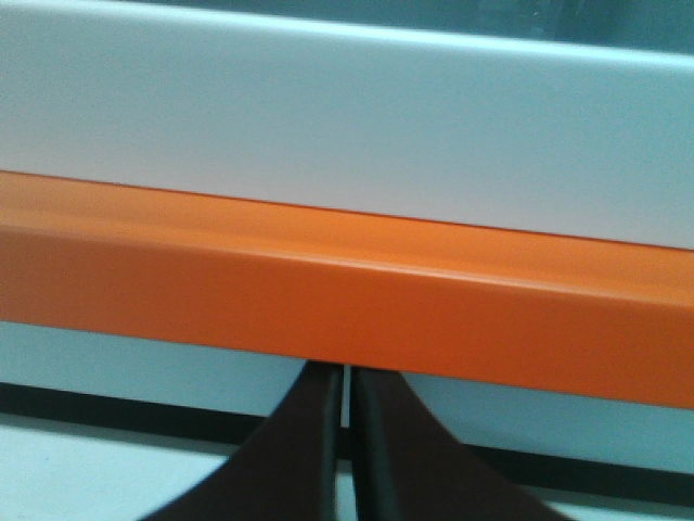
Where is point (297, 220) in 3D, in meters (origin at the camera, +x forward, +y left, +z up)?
(0.117, 0.011, 0.004)

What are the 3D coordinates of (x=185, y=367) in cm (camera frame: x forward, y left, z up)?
(15.7, 4.7, -3.7)

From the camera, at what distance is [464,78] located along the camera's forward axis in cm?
10.2

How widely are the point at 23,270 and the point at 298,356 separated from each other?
0.194 ft

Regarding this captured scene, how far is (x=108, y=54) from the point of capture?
0.110 m

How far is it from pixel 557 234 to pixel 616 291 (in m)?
0.019

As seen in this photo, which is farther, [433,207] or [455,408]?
[455,408]

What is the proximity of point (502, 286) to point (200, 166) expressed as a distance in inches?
2.72

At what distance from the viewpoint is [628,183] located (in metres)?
0.105

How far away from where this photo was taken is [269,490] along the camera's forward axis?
0.062 metres

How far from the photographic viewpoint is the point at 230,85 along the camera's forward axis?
0.111 metres

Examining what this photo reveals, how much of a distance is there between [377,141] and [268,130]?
0.023 metres

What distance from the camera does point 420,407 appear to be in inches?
3.40

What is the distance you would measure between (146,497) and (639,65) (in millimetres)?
157

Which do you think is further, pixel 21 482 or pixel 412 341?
pixel 21 482

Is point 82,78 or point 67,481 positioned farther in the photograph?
point 67,481

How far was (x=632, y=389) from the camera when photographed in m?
0.103

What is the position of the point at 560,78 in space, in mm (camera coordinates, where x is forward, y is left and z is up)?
(99, -39, 29)

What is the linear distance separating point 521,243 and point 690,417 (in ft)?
0.237

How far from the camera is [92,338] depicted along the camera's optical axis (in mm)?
155

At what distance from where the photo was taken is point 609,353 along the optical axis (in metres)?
0.104
